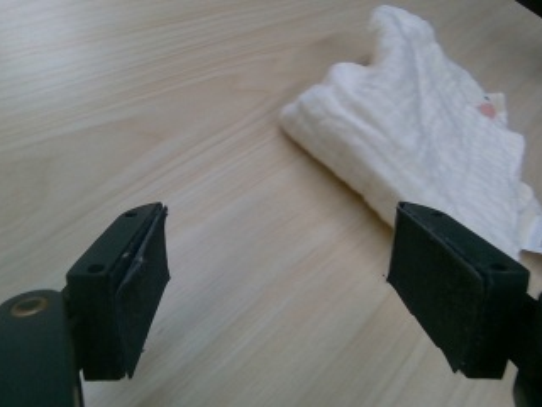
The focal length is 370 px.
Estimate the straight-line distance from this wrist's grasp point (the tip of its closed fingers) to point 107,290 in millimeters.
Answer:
59

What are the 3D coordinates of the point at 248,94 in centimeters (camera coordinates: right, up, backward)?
(-1.4, 6.8, -22.7)

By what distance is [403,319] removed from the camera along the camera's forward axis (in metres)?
0.178

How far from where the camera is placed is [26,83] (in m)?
0.178

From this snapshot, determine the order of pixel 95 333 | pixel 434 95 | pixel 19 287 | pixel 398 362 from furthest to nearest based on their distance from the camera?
1. pixel 434 95
2. pixel 398 362
3. pixel 19 287
4. pixel 95 333

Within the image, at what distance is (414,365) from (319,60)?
0.675 feet

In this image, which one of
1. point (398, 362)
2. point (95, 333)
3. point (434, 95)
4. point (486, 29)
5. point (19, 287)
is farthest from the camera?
point (486, 29)

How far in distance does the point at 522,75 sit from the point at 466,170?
206mm

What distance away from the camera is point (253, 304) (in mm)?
158

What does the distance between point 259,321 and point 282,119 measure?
11.5cm

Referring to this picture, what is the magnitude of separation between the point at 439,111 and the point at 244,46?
0.440 ft

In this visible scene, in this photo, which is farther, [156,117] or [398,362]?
[156,117]

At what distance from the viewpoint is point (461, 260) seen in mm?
76

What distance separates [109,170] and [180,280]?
0.063m

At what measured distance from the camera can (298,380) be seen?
148mm

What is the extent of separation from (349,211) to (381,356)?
7.5cm

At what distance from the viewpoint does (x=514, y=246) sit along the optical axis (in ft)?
0.701

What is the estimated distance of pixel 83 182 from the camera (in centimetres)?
16.1

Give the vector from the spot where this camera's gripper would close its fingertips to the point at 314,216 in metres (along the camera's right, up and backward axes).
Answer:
(0.021, 0.001, -0.080)

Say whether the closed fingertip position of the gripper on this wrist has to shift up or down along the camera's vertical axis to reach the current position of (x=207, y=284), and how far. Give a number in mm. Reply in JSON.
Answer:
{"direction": "down", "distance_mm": 27}

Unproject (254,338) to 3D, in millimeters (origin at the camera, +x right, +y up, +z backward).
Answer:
(-7, -55, -151)

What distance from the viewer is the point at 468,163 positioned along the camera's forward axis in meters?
0.231

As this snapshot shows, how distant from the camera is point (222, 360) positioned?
142 millimetres

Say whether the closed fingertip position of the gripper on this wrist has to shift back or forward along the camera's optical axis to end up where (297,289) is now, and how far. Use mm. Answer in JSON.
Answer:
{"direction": "forward", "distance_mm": 55}

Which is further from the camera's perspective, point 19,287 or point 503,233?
point 503,233

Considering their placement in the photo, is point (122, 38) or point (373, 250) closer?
point (373, 250)

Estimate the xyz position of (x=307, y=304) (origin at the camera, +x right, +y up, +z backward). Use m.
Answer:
(0.016, -0.045, -0.167)
